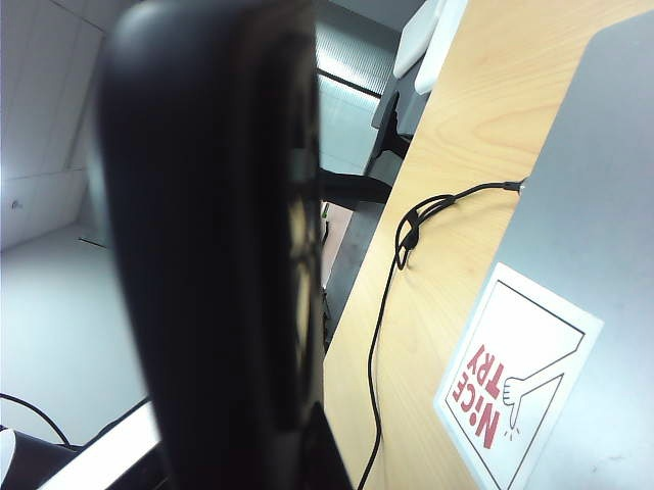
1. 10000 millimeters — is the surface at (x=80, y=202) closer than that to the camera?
Yes.
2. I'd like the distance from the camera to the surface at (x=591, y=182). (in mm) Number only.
207
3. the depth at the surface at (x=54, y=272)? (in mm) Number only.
3856
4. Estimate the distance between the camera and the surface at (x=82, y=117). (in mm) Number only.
4160
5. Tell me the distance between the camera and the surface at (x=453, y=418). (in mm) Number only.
252
